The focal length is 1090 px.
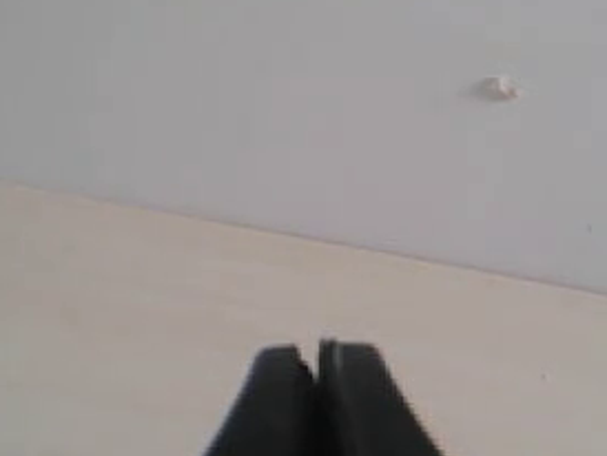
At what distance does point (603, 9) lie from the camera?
0.618m

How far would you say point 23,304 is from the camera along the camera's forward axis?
574 millimetres

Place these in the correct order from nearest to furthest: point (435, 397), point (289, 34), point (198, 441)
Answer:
point (198, 441) → point (435, 397) → point (289, 34)

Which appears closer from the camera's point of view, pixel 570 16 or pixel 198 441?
pixel 198 441

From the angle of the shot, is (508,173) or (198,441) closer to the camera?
(198,441)

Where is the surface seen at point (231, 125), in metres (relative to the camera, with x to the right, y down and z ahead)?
(-0.044, -0.063, 0.665)

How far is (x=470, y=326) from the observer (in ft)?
2.124

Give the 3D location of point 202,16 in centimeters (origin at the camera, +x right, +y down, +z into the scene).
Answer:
(-5.9, -12.4, 63.0)

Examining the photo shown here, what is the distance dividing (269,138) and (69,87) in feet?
0.410

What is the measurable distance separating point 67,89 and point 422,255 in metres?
0.247

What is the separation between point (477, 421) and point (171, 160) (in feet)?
0.821

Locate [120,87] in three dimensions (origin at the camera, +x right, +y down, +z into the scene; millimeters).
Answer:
(-111, -85, 655)

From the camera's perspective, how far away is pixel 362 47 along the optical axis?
2.086ft

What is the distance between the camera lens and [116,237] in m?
0.661

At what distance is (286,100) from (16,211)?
0.585 ft

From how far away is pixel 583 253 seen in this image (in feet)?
2.302

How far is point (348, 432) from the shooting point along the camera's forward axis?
9.7 cm

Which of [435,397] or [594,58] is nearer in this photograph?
[435,397]

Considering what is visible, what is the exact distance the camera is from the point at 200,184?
0.688 meters

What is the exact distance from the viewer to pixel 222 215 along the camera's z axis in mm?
698

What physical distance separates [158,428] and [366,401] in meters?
0.414

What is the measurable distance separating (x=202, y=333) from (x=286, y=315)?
0.056 m

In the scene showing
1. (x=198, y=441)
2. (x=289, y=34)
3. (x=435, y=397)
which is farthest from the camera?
(x=289, y=34)
